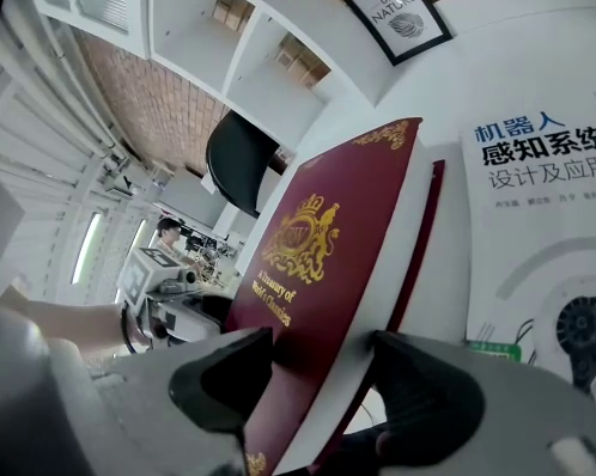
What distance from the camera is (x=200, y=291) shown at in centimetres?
25.6

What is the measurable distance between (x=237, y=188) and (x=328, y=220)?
0.426 m

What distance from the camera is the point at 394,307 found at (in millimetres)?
86

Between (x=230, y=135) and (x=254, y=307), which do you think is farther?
(x=230, y=135)

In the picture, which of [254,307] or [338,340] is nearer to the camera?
[338,340]

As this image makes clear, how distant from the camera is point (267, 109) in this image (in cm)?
43.8

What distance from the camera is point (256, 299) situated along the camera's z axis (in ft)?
0.430

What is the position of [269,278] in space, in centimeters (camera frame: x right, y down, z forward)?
(-2.1, 2.9, 12.9)

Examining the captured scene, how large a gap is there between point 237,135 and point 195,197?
2.043m

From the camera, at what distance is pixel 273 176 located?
114.7 cm

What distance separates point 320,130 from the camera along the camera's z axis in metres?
0.418

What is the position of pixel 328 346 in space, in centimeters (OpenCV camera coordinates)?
(1.3, 5.1, 7.6)

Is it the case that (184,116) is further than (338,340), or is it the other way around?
(184,116)

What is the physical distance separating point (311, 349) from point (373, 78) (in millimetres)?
428

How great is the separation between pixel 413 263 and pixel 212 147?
0.506 m

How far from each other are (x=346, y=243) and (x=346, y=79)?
0.304 m

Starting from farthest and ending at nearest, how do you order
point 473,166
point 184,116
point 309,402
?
point 184,116, point 473,166, point 309,402

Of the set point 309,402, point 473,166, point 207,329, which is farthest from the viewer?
point 207,329

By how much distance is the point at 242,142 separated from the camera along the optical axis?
0.479 metres

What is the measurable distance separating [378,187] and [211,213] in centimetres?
246.0

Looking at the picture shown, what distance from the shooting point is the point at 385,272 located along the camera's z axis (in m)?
0.082

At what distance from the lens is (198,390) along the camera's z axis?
1.52 inches

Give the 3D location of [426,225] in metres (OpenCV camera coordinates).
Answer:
(0.076, -0.008, 0.091)
